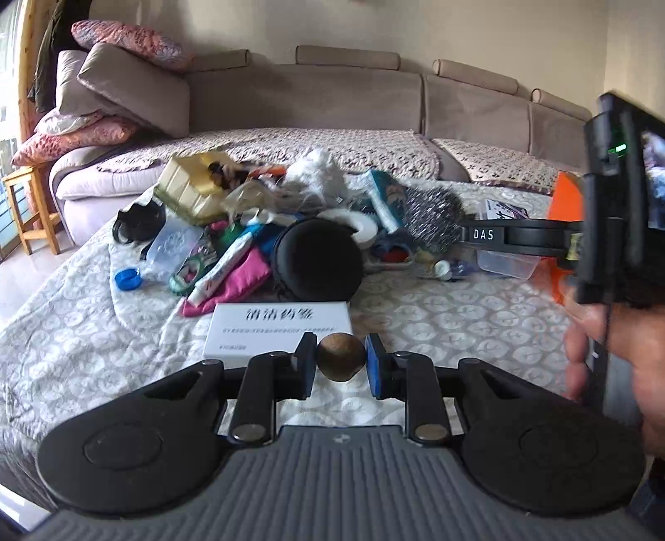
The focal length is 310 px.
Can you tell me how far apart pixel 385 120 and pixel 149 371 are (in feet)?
5.342

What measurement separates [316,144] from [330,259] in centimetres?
89.2

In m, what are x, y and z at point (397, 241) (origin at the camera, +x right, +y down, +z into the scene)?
(0.056, -0.027, 0.312)

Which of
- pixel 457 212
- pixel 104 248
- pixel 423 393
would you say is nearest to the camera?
pixel 423 393

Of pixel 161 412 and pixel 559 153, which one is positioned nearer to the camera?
pixel 161 412

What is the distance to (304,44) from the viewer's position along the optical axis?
138.1 cm

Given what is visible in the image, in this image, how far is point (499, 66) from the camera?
144.7 centimetres

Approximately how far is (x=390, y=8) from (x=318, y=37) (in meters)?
0.446

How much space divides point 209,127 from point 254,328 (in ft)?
5.275

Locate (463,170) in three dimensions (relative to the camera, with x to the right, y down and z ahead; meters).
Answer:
(0.436, -0.347, 1.024)

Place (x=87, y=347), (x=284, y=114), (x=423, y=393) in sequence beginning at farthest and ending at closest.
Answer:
(x=284, y=114) → (x=87, y=347) → (x=423, y=393)

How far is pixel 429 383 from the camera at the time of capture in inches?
3.40

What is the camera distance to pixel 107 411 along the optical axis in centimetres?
5.5

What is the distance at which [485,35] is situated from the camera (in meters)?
1.345

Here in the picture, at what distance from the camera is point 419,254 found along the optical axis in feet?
0.989

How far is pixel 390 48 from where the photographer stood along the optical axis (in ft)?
4.635

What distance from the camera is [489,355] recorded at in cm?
21.6

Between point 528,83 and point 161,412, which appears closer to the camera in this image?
point 161,412

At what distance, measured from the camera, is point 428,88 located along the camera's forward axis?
145.8cm

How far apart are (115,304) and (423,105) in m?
1.696

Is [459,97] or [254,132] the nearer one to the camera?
[254,132]

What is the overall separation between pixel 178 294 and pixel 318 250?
0.446 ft

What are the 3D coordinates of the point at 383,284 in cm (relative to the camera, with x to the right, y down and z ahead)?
(3.9, 1.6, 28.9)
